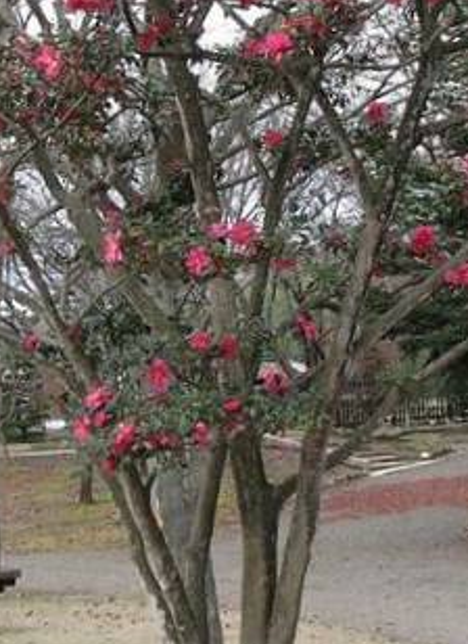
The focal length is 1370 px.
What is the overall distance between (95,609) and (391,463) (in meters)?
15.3

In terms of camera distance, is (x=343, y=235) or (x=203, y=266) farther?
(x=343, y=235)

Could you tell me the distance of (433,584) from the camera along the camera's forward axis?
13335 mm

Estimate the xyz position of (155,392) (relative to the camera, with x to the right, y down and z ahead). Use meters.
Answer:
(-0.25, 0.22, 4.40)

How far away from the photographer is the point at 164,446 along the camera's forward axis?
13.8 ft

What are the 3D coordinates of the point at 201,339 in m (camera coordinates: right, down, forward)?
(-0.11, 0.06, 4.49)

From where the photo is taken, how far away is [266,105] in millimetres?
7229

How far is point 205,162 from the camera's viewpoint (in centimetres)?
487

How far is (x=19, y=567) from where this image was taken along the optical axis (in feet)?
55.4

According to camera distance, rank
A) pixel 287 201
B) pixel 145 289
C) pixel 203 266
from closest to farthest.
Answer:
pixel 203 266 < pixel 145 289 < pixel 287 201

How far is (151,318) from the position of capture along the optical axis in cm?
475

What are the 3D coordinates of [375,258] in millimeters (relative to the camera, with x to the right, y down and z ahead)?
(501, -227, 4854)

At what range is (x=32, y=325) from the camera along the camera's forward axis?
18.9ft

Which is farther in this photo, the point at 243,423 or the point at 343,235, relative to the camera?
the point at 343,235

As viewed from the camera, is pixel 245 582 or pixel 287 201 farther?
pixel 287 201

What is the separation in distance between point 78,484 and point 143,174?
18331 millimetres

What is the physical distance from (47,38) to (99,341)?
1.31 metres

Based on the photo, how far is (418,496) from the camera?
2136 cm

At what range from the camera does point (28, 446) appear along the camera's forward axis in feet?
113

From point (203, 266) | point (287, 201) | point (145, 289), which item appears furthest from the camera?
point (287, 201)

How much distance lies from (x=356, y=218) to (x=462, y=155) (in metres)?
1.53

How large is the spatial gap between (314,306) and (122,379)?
76cm

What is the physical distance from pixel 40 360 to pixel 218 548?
12237 mm
